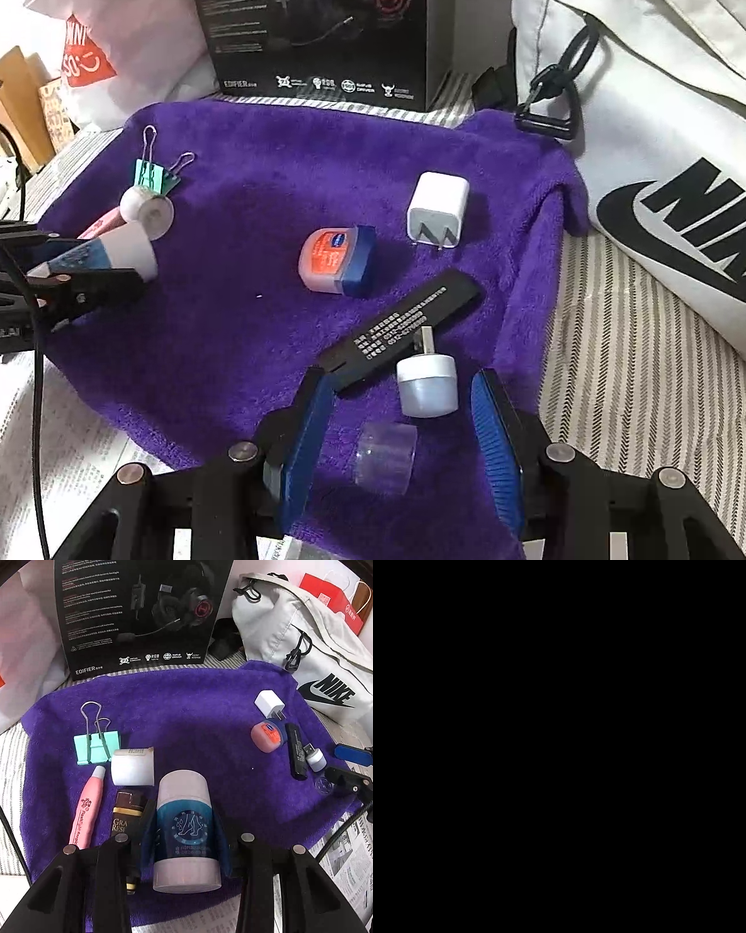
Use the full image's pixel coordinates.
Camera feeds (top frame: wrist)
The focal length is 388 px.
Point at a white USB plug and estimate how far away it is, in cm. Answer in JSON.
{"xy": [423, 379], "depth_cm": 14.3}
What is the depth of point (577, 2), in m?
0.131
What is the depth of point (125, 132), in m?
0.246
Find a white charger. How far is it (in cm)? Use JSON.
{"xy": [437, 218], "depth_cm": 18.8}
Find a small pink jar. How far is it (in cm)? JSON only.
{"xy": [336, 257], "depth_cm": 17.6}
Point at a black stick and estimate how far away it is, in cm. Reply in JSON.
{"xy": [405, 328], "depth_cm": 16.6}
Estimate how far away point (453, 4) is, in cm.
27.6
